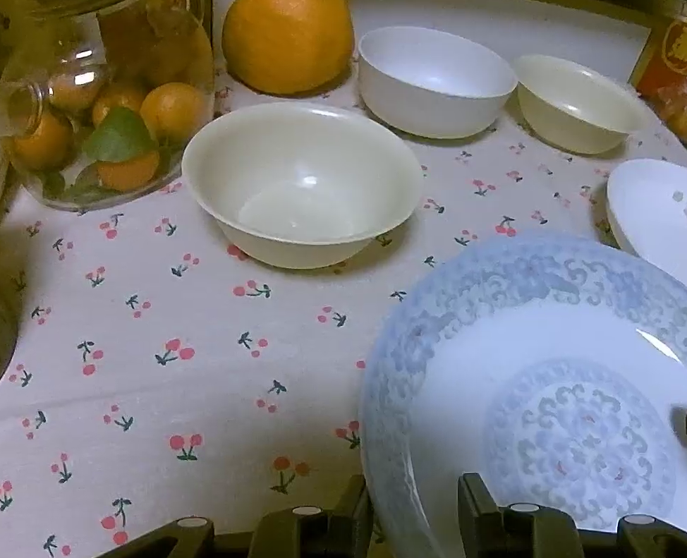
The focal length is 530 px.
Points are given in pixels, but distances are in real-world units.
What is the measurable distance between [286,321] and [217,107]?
0.189 meters

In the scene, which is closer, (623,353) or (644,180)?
(623,353)

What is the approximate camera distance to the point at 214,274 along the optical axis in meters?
0.251

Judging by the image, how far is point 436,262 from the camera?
10.79 inches

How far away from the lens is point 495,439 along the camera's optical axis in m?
0.164

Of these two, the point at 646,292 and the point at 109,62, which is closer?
the point at 646,292

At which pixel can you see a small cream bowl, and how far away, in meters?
(578, 99), 0.399 meters

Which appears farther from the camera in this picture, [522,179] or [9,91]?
[522,179]

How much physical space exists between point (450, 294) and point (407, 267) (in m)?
0.086

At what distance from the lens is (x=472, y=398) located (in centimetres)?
17.1

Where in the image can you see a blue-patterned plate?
(575,420)

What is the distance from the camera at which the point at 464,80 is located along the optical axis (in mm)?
376

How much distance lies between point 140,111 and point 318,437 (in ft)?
0.699

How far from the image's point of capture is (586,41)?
488 millimetres

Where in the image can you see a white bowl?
(435, 79)

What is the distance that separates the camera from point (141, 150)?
0.268m

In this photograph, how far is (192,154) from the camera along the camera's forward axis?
242 mm

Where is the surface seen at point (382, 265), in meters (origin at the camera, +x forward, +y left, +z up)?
(0.267, -0.020, 0.007)

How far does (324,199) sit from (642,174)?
229 mm

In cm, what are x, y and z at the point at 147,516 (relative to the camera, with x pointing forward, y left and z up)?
(17.4, 7.7, -8.5)
